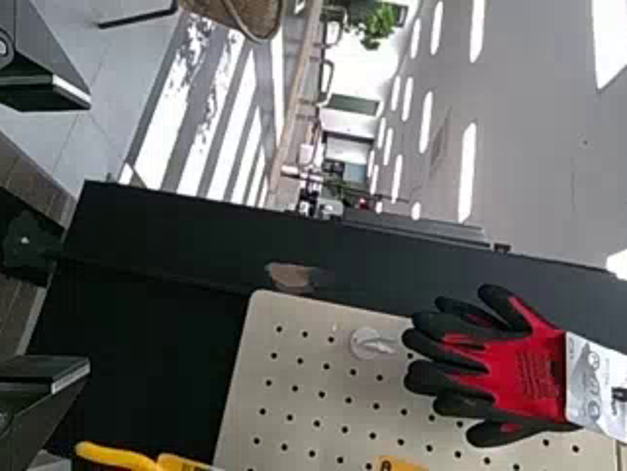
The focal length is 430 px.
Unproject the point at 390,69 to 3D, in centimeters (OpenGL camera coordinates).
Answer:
(109.9, 238.9, -618.3)

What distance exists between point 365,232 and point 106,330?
1.099 feet

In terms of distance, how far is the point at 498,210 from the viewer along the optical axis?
3.203 meters

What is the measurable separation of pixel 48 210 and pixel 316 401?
38.8cm

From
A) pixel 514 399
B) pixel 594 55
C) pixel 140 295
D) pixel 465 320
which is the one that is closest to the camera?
pixel 514 399

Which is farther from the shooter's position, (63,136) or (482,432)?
(63,136)

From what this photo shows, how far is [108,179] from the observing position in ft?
6.397

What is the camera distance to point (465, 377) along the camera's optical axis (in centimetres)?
35.5

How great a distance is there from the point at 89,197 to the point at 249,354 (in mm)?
298

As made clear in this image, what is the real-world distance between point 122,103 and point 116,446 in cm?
185.6

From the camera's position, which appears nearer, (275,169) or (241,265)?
(241,265)

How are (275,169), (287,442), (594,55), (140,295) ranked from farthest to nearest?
(275,169), (594,55), (140,295), (287,442)

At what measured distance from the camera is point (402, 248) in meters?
0.533

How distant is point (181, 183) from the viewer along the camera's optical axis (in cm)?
284.5

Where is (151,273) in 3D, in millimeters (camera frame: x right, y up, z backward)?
(-198, -47, -505)

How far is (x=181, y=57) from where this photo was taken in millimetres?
2491

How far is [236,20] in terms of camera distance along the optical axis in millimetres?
1272

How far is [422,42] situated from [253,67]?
8.922 feet

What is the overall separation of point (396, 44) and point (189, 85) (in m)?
3.952

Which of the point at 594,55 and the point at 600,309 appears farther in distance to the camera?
the point at 594,55

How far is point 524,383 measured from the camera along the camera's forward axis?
35.2 cm

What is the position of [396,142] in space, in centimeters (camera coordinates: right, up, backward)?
(116.9, 132.9, -614.2)

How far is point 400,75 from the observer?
603.5 cm
